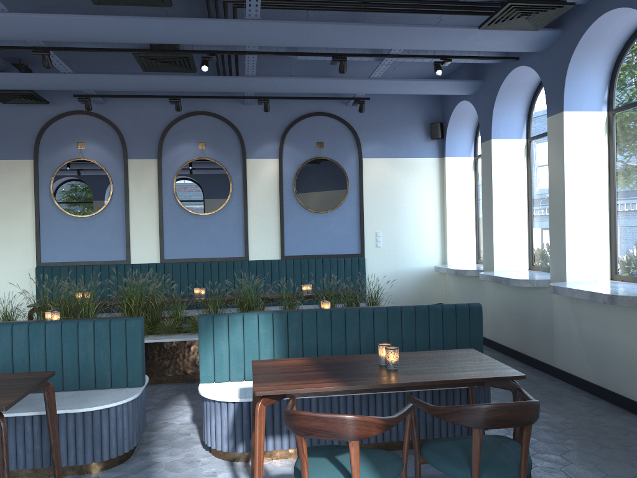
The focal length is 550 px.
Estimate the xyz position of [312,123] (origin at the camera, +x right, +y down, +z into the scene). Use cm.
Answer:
(-9, -176, 843)

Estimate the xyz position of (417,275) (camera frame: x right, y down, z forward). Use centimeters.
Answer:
(156, 57, 868)

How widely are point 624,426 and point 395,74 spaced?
18.9 ft

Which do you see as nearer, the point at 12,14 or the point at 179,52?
the point at 12,14

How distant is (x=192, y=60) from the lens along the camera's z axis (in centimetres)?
599

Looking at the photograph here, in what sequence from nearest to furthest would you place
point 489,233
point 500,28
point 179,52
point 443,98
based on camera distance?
point 500,28
point 179,52
point 489,233
point 443,98

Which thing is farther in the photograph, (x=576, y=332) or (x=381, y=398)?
(x=576, y=332)

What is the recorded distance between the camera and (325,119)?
27.8 feet

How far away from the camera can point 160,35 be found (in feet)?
16.7

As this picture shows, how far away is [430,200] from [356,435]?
6775 mm

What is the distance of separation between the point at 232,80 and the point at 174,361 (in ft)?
11.2

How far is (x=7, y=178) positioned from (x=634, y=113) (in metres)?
7.86

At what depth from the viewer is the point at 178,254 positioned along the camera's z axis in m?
8.18

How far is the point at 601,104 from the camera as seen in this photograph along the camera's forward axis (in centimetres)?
549

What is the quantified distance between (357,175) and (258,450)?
620 cm

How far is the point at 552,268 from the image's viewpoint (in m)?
5.69

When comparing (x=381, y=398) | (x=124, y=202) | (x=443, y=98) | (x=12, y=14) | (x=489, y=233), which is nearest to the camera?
(x=381, y=398)

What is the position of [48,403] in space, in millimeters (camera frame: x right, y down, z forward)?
(-1581, 959, 3227)

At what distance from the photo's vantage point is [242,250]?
830 cm

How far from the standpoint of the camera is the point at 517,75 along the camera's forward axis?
6.57 metres

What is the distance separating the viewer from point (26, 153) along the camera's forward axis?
25.9ft

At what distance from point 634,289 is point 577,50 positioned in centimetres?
229

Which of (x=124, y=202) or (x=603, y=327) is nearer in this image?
(x=603, y=327)
